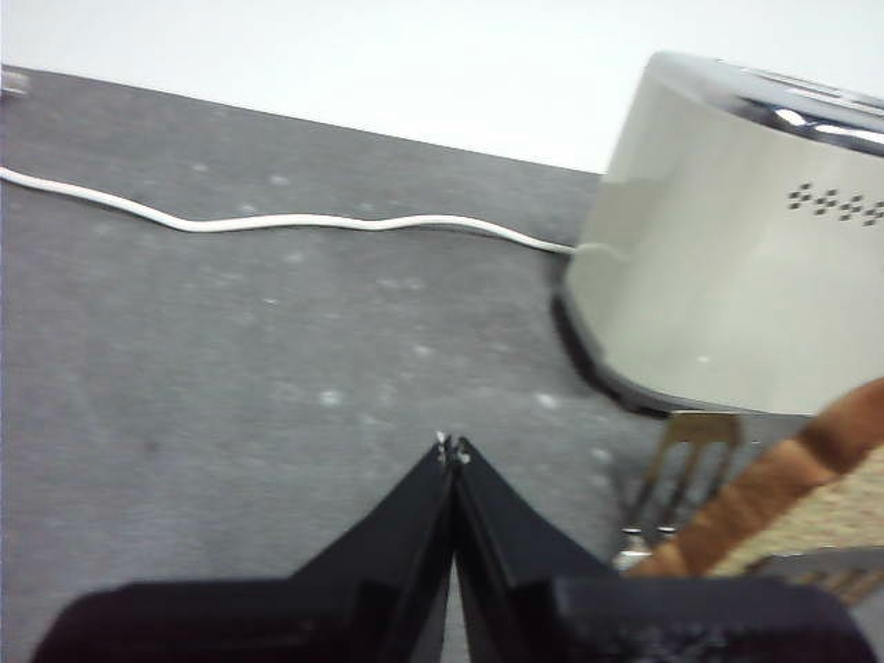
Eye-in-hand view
If the goal is to move the gripper toward the toaster at (723, 286), is the correct sideways direction left or right?
=> right
Does sliding the bread at (811, 484) across to the toaster at (723, 286) bring it closer to the camera or take it farther from the camera?
=> farther
The bread at (811, 484) right of hand? Write 1 for yes and 0 for no.
=> 1
With the toaster at (723, 286) as the fixed target, is the bread at (811, 484) moved down or up in the image?
=> up
